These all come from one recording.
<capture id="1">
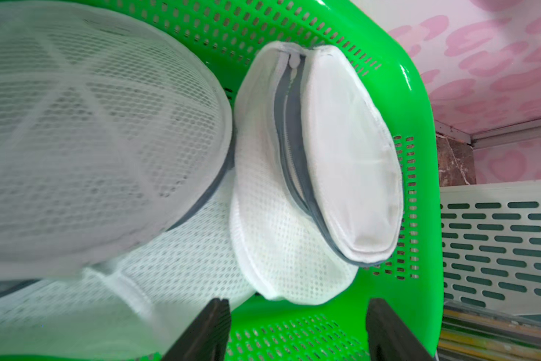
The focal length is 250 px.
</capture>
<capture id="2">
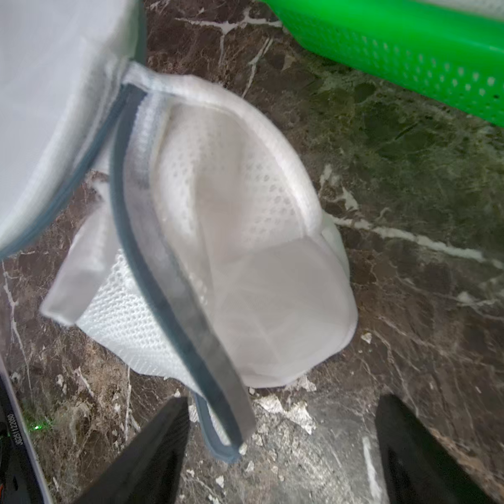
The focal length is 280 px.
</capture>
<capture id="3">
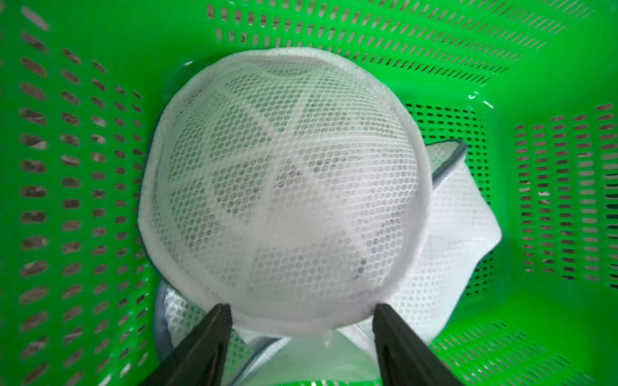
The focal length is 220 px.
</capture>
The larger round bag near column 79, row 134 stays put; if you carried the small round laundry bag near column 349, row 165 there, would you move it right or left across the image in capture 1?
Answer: Left.
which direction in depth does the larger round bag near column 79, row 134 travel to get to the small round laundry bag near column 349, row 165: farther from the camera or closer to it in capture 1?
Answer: Farther.
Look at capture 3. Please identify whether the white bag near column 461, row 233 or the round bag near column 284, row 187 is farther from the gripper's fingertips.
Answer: The white bag.
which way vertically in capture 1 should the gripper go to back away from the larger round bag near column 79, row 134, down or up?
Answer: Down.
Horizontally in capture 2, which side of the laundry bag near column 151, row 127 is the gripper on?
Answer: Right.
